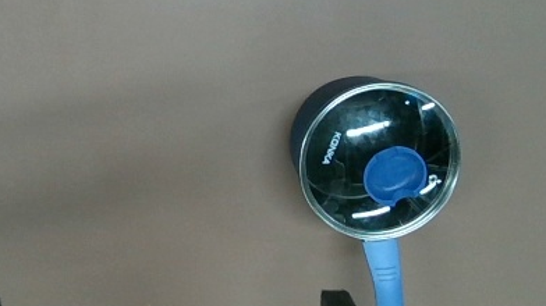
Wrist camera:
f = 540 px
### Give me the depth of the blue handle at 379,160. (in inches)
Around 21.1 inches.

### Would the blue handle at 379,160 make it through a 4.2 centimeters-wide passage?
No

